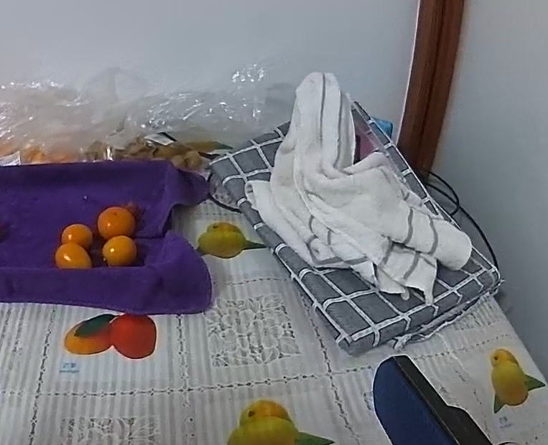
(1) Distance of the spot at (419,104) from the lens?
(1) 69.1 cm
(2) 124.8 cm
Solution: 1
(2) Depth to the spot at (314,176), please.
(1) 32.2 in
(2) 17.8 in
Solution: 2
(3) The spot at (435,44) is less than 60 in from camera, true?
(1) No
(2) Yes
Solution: 2
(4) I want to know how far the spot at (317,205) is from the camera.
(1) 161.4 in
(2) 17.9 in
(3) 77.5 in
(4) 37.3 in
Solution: 2
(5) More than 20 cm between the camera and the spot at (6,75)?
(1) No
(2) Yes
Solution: 2
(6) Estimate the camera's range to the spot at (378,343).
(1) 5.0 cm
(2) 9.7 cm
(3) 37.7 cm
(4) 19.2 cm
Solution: 3
